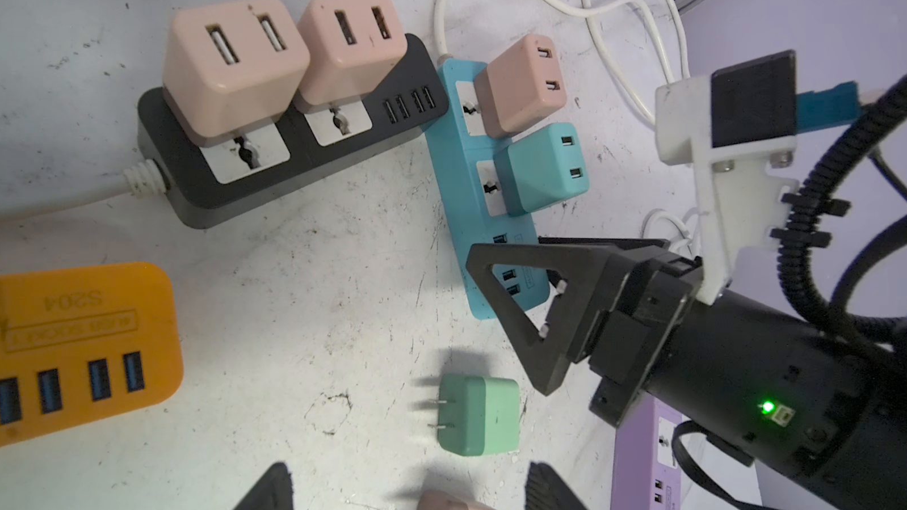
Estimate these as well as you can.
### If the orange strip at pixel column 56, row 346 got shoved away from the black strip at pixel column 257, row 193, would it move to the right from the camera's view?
No.

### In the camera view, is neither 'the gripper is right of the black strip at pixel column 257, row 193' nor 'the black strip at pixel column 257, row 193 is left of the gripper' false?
Yes.

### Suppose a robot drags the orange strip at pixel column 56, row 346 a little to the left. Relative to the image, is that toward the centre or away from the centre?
Away from the centre.

